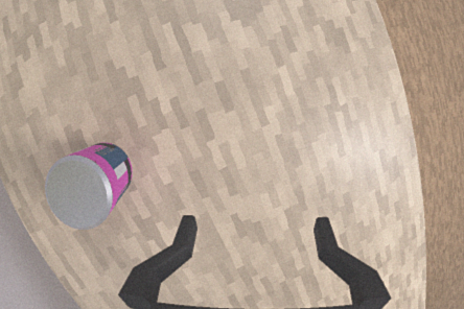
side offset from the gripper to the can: Left by 6.0 in.
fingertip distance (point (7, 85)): 15.3 in.
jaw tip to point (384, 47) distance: 15.1 in.
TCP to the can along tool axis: 2.2 in.
